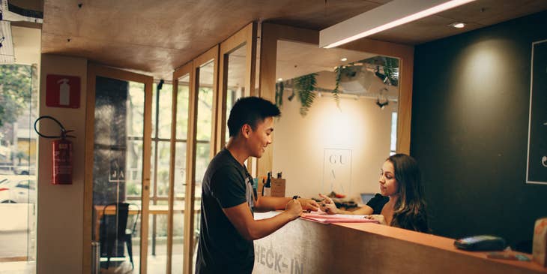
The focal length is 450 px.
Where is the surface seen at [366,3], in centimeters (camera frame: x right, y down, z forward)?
(62, -89, 303)

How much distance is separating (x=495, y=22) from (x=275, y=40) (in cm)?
170

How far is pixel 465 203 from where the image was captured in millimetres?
3709

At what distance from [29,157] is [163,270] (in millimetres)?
2537

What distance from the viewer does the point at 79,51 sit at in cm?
504

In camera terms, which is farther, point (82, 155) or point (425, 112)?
point (82, 155)

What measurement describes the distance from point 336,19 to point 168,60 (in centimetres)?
264

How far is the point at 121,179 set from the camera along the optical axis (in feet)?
19.5

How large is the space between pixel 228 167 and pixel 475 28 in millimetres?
2661

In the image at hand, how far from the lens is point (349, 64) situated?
420cm

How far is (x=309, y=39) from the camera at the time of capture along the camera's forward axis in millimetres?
3709

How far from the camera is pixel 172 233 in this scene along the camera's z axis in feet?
19.2

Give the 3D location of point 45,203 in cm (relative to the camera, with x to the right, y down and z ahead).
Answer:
(-261, 75, 520)

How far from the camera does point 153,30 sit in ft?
13.0

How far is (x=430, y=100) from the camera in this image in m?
4.07

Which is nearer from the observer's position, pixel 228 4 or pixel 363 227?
pixel 363 227

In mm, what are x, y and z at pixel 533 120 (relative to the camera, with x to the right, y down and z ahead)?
(1862, -118, 3256)

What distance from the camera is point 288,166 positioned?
3900 millimetres

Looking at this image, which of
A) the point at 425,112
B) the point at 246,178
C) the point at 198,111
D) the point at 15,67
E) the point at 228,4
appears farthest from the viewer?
the point at 15,67

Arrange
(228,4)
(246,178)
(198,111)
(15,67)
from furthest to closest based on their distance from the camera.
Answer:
(15,67), (198,111), (228,4), (246,178)

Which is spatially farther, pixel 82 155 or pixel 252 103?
pixel 82 155

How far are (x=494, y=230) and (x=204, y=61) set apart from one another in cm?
311

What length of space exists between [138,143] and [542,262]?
5.40 meters
